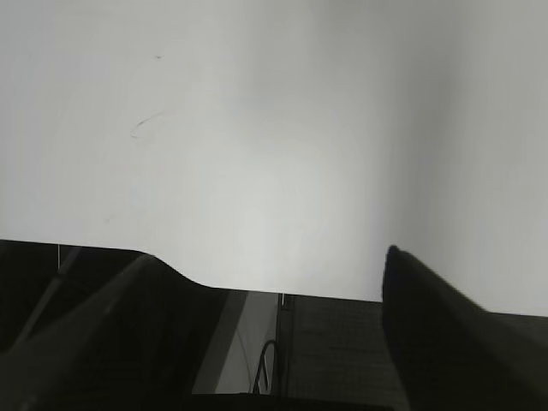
the spot at <101, 48> depth estimate = 11.6in.
the spot at <402, 45>/the spot at <32, 343> closer to camera = The spot at <32, 343>.
straight-line distance the spot at <402, 45> to the spot at <102, 27> = 8.1in.
the spot at <286, 14> depth value = 11.1in.
range the spot at <101, 48> to the spot at <77, 82> = 1.2in.
the spot at <425, 160> camera depth = 11.6in.
the spot at <77, 82> depth from viewpoint = 11.9in.
camera range to the spot at <102, 27> = 11.5in.
